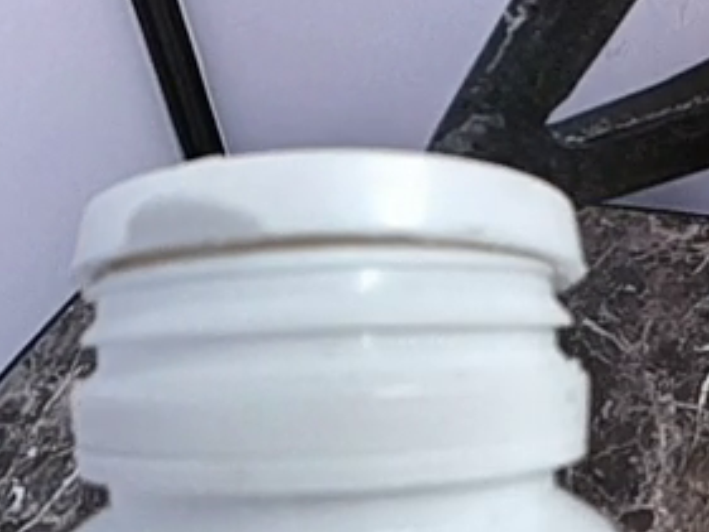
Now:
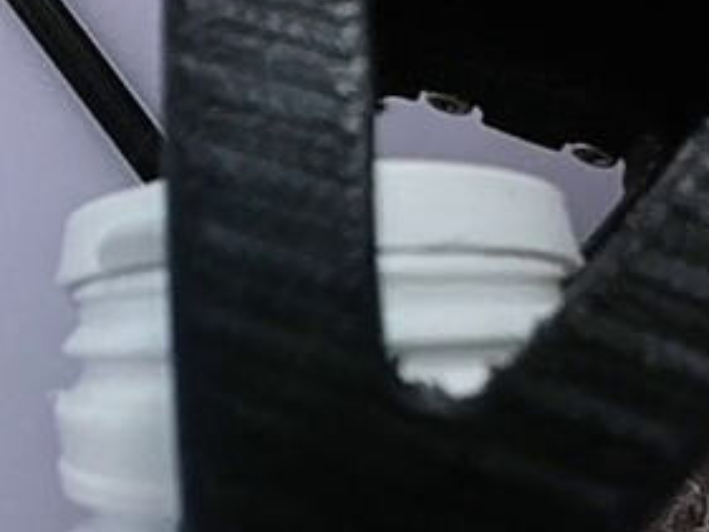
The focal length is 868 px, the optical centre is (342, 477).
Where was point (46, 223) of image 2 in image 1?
out of view
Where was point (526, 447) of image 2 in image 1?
moved
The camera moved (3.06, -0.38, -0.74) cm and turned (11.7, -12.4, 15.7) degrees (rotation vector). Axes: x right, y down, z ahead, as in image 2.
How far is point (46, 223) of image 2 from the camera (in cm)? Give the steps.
Same point in image 1: out of view, so can't triangulate
Depth: about 68.0 cm
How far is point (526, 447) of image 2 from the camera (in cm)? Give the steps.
Same point in image 1: it moved, so can't triangulate
Depth: about 3.8 cm
